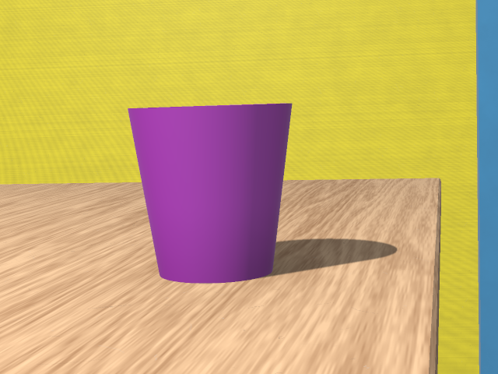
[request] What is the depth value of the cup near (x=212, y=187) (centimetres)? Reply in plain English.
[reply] From the viewpoint of this photo, the cup near (x=212, y=187) is 45 cm away.
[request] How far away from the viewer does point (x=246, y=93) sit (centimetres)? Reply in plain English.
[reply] Along the camera's viewing axis, point (x=246, y=93) is 299 cm out.
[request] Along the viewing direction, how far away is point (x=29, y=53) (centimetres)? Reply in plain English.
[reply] As far as I can tell, point (x=29, y=53) is 305 cm from the camera.
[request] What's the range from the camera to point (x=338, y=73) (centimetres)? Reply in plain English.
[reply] The camera sees point (x=338, y=73) at a depth of 296 cm.
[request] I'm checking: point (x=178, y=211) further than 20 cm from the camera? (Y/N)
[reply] Y
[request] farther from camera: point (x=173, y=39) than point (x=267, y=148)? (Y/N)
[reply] Y
